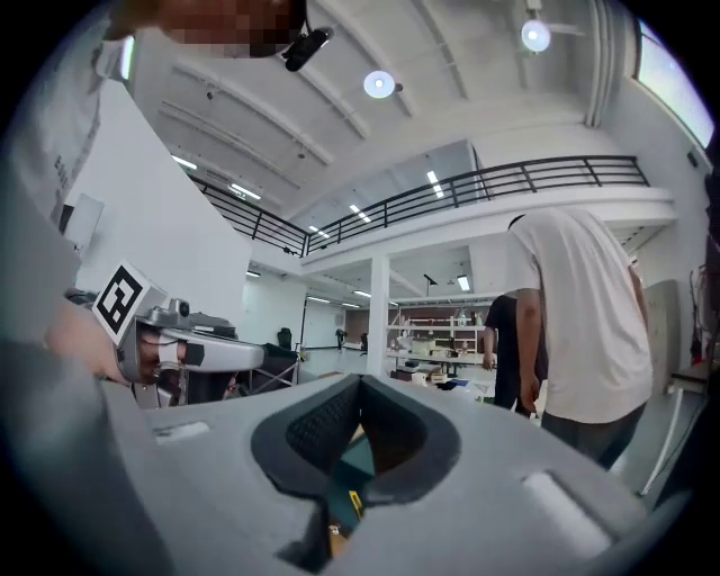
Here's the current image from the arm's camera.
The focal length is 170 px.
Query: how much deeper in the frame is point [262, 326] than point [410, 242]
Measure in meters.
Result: 1.78 meters
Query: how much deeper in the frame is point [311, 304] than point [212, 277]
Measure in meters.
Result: 4.70 meters
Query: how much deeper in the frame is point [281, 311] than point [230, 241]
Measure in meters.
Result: 3.05 meters
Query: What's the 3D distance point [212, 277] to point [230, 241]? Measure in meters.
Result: 0.51 meters
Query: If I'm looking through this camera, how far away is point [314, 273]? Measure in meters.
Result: 3.92 meters
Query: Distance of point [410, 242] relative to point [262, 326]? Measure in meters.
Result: 4.29 meters
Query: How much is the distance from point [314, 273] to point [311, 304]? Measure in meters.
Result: 2.56 meters
